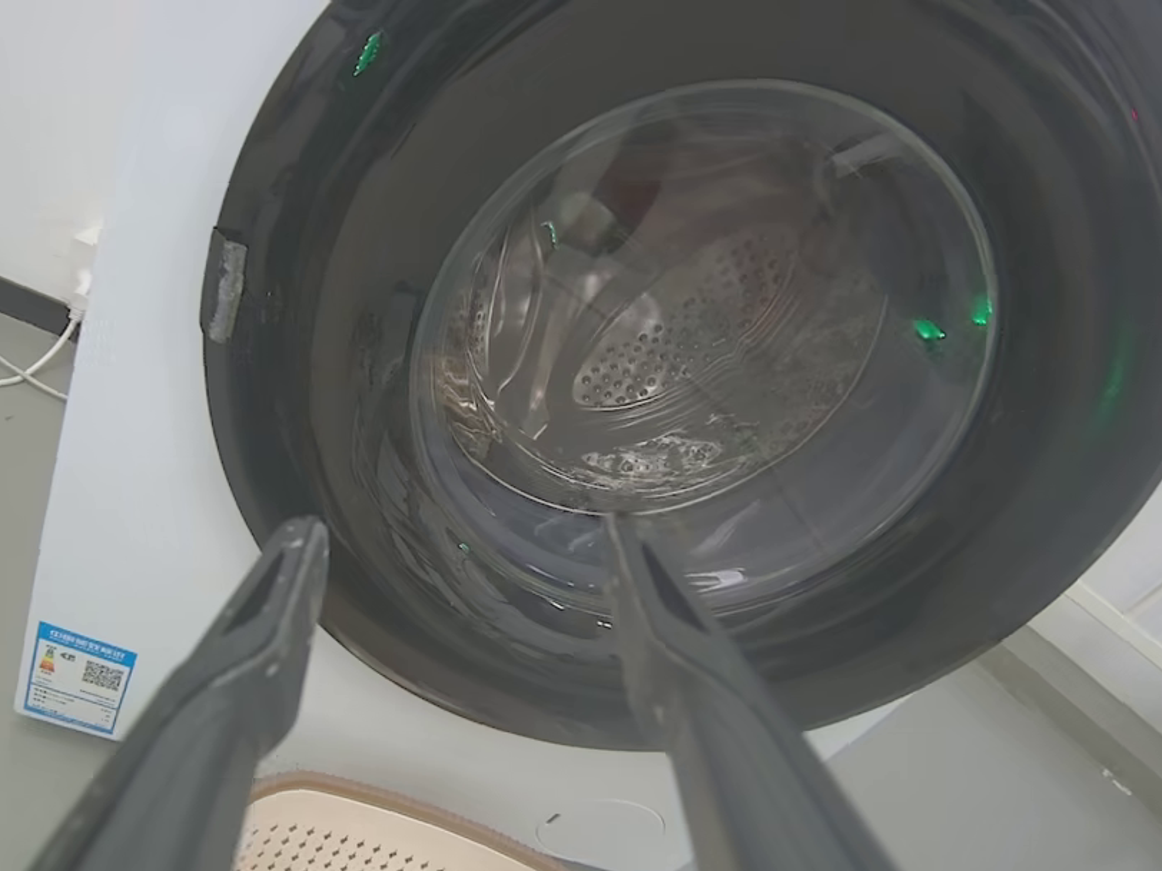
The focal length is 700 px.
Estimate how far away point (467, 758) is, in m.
0.57
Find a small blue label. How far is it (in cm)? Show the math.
Position in the image: (77, 678)
Edges: (28, 665), (125, 696)
Apparent size = √((125 − 28)² + (696 − 665)²) = 102 px
Actual size ≈ 7.3 cm
Distance from the camera = focal length × actual size ÷ apparent size = 700 × 7.3 ÷ 102 = 50.1 cm
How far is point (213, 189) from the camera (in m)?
0.33
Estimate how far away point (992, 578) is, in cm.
40.9
